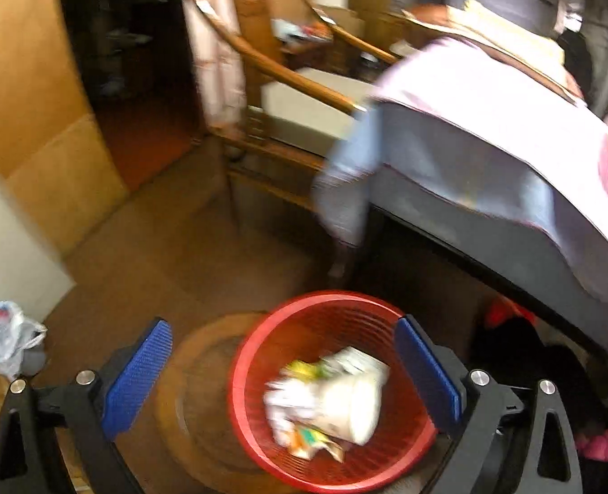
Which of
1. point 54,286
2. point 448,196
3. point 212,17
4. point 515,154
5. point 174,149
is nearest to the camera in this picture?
point 515,154

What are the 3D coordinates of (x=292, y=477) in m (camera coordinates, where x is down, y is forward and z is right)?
(0.194, 0.173, -0.005)

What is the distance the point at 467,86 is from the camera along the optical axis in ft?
0.677

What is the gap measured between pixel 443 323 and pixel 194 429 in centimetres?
83.1

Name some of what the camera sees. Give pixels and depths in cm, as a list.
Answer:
- red basket [328,403]: 27.0 cm
- paper cup [355,407]: 26.7 cm

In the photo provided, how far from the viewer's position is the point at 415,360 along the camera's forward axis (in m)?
0.087

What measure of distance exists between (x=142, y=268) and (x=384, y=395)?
965 millimetres

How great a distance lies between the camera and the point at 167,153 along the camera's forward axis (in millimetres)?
1516

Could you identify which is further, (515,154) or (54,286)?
(54,286)

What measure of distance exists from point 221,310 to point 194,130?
4.627 feet

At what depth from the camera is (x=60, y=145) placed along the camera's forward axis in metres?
0.811

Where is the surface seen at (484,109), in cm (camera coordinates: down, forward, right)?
(-10.9, 16.8, 14.8)

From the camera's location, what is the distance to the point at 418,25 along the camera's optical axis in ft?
1.646

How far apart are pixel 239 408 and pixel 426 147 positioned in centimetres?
25.6

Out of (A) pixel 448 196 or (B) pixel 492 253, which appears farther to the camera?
(B) pixel 492 253

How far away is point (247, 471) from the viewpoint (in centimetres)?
29.9

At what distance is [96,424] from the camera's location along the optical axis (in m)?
0.042

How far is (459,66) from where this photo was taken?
26.7 cm
